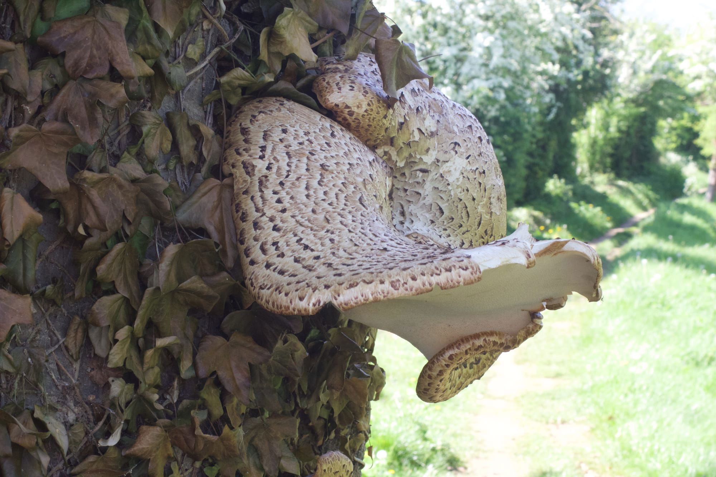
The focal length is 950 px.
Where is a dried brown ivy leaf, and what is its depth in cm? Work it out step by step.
Location: (91, 43)
Endpoints: (38, 37), (126, 49)
Size in the image = sqrt((126 - 38)^2 + (49 - 37)^2) = 89 px
Real size ≈ 6.3 cm
Depth = focal length * real size / size in the image = 950 * 6.3 / 89 = 67.2 cm
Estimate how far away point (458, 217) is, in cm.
90.9
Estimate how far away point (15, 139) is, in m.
0.643
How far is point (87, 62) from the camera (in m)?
0.665
